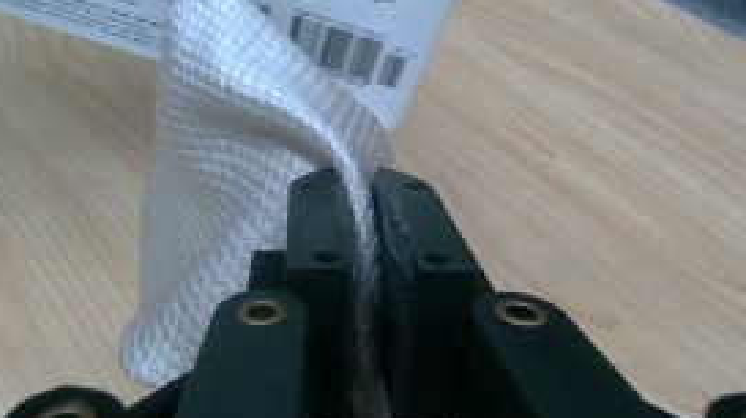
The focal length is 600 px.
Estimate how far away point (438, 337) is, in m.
0.08
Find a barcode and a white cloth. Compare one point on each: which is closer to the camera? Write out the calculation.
Barcode: at (342, 50), depth ≈ 15.0 cm
White cloth: at (260, 121), depth ≈ 11.6 cm
Comparison: 11.6 < 15.0
Closer to the camera: white cloth
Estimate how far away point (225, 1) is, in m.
0.13
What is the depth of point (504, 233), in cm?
26.5
